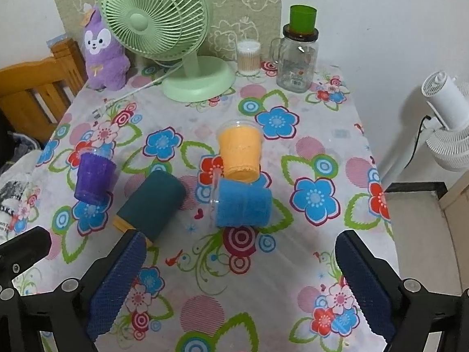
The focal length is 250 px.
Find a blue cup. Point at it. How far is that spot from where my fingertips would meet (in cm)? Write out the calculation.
Where the fingertips would meet: at (242, 232), depth ≈ 12.9 cm
Blue cup: at (242, 203), depth ≈ 31.6 cm
Ahead = object depth - fingertip depth = 31.6 - 12.9 = 18.7 cm
Right of the fingertips ≈ 0.1 cm
Down from the fingertips ≈ 1.4 cm
Distance = √(ahead² + right² + down²) = √(18.7² + 0.1² + 1.4²) = 18.8 cm
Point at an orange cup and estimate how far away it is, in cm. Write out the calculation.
Pixel: (241, 152)
Opposite edges: (219, 151), (261, 154)
Size in the image = √((261 - 219)² + (154 - 151)²) = 42 px
True size ≈ 6.3 cm
Distance from the camera = focal length · true size / size in the image = 250 · 6.3 / 42 = 37.5 cm
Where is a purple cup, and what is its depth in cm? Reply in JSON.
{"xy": [94, 178], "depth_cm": 35.4}
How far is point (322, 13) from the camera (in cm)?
50.9
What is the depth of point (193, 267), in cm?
32.3
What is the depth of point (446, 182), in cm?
109.1
